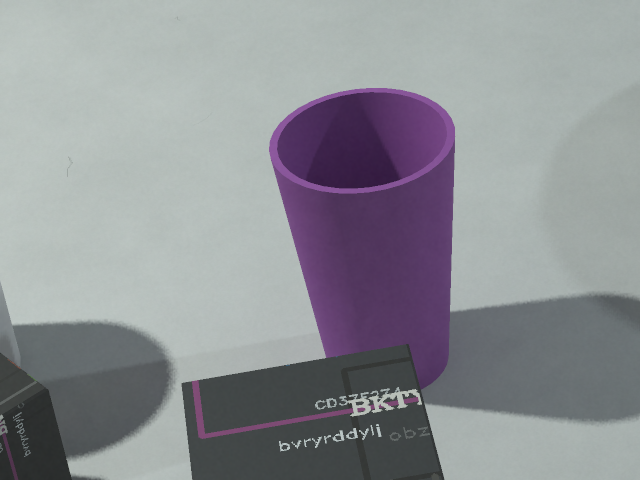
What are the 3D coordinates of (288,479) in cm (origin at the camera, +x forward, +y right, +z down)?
(53.6, -0.9, 6.5)

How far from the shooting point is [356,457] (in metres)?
0.54

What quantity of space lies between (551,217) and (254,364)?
0.488 ft

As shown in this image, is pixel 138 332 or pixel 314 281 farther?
pixel 138 332

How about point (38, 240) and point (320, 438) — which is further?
point (38, 240)

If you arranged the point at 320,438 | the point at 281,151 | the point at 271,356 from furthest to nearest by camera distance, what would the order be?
the point at 271,356
the point at 281,151
the point at 320,438

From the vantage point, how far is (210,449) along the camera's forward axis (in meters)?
0.55

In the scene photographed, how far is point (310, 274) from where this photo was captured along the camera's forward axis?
73.2cm

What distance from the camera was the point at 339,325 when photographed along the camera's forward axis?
0.74m

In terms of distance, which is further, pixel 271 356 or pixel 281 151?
pixel 271 356

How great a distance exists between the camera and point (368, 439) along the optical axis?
545 millimetres

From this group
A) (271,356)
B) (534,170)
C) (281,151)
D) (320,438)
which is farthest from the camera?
(534,170)

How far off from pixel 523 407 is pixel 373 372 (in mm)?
191

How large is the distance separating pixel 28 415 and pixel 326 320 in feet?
0.42

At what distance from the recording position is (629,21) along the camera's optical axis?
960 mm

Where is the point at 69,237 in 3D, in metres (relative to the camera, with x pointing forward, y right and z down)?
(0.869, -0.110, -0.001)

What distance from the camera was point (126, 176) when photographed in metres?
0.90

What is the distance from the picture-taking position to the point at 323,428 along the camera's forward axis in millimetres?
550

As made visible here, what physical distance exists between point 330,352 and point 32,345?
133mm

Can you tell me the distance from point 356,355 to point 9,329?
0.24 m

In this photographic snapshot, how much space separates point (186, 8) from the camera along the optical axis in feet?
3.35

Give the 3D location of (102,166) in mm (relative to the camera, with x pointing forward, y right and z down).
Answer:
(911, -100, -34)

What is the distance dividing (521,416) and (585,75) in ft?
0.78
